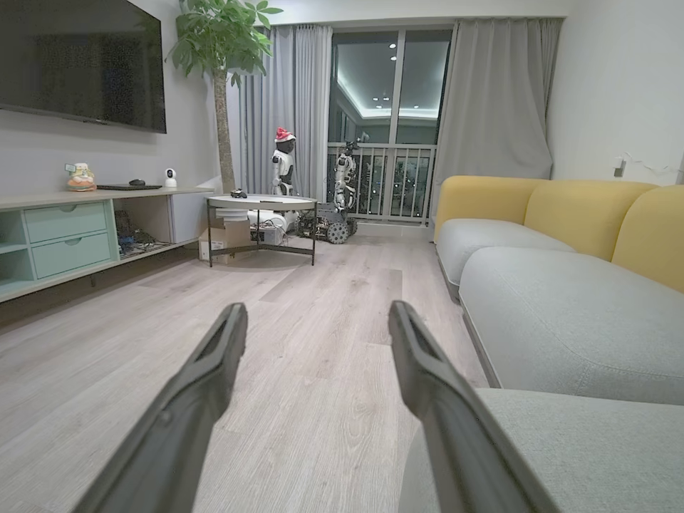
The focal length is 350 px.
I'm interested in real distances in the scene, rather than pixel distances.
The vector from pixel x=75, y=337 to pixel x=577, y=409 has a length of 1.56 m.
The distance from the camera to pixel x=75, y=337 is 1.29 m.
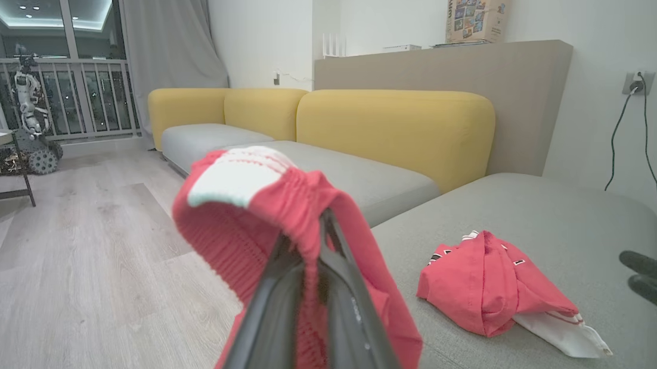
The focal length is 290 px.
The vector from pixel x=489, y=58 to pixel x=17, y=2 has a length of 3.90 m.
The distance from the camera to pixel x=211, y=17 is 3.29 m.
